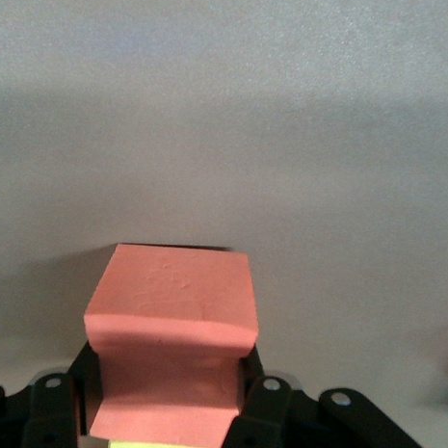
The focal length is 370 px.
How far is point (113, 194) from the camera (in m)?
0.17
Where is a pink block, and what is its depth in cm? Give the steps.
Location: (170, 318)
Edge pixels: (89, 339), (249, 352)
Size in pixels = √((249 − 89)² + (352 − 339)²) = 161 px
True size ≈ 5.7 cm
Depth = focal length × true size ÷ size in pixels = 370 × 5.7 ÷ 161 = 13.1 cm
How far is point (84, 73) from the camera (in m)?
0.15
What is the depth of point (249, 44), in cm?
15.7
